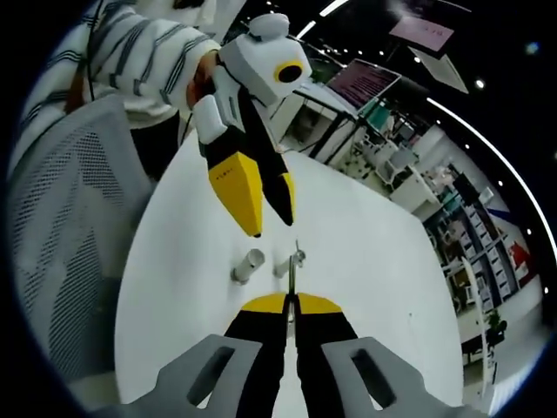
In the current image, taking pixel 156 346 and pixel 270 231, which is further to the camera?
pixel 270 231

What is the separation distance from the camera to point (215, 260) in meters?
0.222

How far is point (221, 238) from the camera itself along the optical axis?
0.810 ft

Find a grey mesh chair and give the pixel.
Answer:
[60, 226]

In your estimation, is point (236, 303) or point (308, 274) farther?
point (308, 274)

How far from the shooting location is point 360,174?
2.545 metres

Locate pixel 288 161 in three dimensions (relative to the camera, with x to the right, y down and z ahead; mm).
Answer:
(3, -135, 469)

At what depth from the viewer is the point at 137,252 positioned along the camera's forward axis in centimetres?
16.8

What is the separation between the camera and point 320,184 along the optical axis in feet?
1.580

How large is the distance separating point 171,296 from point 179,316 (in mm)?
25

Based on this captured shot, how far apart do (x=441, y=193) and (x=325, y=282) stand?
182.56 inches

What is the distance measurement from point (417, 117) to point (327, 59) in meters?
3.308

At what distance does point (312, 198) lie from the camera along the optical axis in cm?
42.2

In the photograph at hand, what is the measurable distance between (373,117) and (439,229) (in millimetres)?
3248

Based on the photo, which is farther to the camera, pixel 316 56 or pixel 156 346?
pixel 316 56

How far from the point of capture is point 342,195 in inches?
20.03

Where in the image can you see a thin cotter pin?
(291, 271)

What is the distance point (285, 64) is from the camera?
11.8 cm

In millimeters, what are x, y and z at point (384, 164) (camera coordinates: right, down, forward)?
(1498, -759, 2508)
